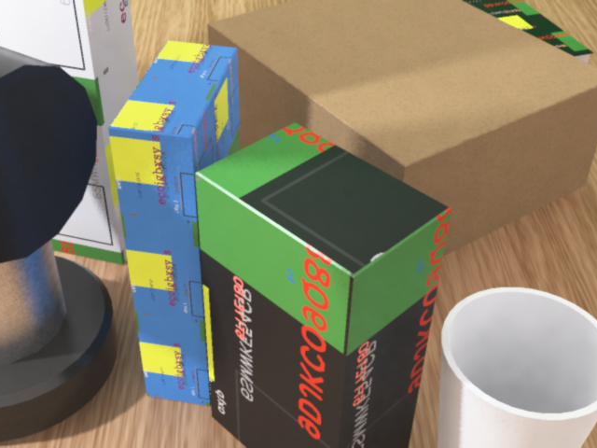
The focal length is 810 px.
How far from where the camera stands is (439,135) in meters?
0.50

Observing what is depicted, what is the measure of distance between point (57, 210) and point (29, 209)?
19 mm

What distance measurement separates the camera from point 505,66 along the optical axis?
573mm

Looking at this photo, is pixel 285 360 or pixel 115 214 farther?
pixel 115 214

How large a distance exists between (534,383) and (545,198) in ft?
0.76

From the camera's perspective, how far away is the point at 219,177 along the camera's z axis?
33.8cm

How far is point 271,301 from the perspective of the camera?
1.124 feet

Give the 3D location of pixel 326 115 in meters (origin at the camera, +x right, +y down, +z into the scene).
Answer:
(0.018, -0.071, 0.524)

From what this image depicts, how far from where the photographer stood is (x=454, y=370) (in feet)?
1.11

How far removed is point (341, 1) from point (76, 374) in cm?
37.8

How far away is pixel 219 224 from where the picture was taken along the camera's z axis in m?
0.35

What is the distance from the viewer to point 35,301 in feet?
1.37

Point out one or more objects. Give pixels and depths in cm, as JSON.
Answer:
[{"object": "box", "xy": [425, 99], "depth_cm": 53.5}]

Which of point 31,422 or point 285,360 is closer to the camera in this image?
point 285,360

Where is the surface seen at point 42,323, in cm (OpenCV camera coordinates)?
(-13.6, 5.3, 42.9)

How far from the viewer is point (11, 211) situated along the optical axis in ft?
1.18

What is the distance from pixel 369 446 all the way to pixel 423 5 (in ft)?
1.30
